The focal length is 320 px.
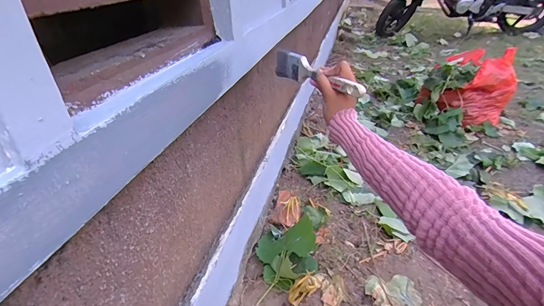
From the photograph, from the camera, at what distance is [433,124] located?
1549 millimetres

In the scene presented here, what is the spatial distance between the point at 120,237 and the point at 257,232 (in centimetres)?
57.7

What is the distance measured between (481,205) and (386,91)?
1695 mm

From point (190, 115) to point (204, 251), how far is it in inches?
10.70

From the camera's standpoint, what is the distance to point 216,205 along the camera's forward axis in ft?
2.039

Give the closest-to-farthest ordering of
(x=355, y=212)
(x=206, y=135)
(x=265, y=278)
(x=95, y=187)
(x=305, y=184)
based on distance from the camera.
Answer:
(x=95, y=187)
(x=206, y=135)
(x=265, y=278)
(x=355, y=212)
(x=305, y=184)

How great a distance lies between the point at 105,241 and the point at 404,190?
358mm

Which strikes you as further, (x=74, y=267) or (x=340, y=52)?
(x=340, y=52)

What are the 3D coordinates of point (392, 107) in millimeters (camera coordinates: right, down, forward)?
(663, -249, 1729)

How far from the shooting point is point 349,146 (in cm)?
48.3

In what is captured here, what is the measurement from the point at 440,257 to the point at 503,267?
0.089 meters

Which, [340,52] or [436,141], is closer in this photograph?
[436,141]

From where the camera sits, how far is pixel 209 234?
60.5 centimetres

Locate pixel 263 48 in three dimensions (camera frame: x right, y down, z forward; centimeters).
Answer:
(-2.1, -25.5, 77.1)

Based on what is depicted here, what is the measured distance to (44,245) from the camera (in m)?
0.247

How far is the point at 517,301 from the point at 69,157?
1.231 feet

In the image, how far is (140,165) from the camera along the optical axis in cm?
35.2

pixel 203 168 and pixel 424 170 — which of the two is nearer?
pixel 424 170

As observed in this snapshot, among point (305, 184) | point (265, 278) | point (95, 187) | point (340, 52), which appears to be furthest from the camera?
point (340, 52)

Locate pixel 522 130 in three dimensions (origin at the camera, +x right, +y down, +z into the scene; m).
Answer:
(1.215, -0.111, 1.528)

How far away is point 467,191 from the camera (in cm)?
36.5

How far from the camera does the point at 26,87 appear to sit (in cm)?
22.5

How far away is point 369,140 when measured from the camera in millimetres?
464
